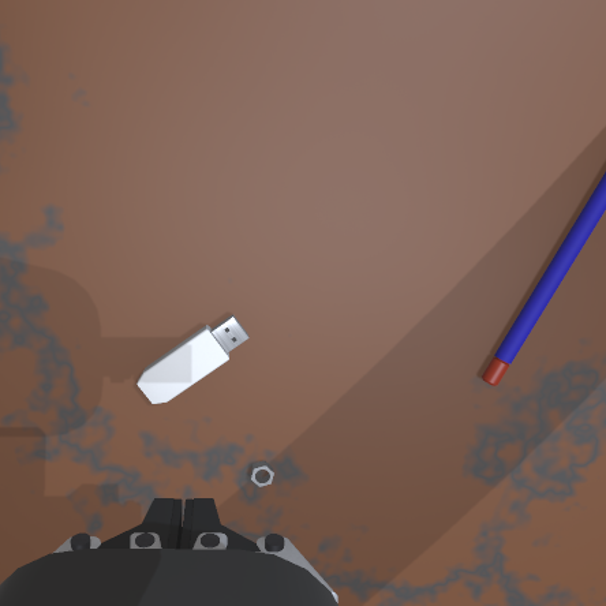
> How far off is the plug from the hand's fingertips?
95 mm
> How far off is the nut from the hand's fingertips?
116 mm
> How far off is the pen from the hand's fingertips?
189 mm
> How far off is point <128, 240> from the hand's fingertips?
123 mm
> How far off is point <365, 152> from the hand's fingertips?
159 mm
